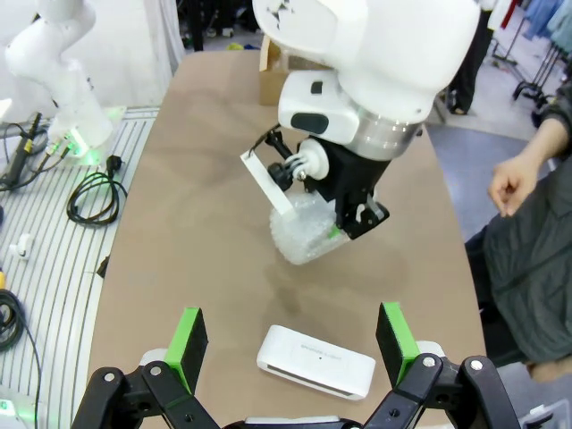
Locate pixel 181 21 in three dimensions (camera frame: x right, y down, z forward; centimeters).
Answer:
(-100.1, -190.5, 258.6)

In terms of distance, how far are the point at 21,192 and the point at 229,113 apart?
2.119 ft

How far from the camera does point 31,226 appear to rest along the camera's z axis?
0.65 m

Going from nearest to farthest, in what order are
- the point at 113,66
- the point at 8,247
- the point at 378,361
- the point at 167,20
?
1. the point at 378,361
2. the point at 8,247
3. the point at 113,66
4. the point at 167,20

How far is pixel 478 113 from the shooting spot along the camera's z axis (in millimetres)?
2243

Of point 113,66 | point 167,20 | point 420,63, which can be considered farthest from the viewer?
point 167,20

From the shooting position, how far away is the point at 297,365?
340 millimetres

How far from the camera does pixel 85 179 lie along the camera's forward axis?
2.232 ft

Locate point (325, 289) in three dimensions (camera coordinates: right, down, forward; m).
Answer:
(0.056, 0.098, 0.466)

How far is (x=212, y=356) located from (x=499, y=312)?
56.5cm

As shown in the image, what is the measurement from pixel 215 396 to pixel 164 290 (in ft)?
0.56

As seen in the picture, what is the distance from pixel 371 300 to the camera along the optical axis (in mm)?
458

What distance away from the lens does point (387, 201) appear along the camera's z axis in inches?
21.86

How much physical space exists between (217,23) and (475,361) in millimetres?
2992

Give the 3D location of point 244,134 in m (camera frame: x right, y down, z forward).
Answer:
(-0.085, -0.174, 0.629)

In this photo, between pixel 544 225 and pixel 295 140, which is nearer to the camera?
pixel 544 225

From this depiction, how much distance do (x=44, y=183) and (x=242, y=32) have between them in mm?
2439

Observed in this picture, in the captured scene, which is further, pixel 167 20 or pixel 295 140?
pixel 167 20

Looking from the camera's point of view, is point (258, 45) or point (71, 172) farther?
point (258, 45)

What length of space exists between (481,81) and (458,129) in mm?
1026

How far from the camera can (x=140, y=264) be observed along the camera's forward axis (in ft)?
1.55

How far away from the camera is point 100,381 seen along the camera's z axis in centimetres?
7.9

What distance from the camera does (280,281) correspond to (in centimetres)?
47.0
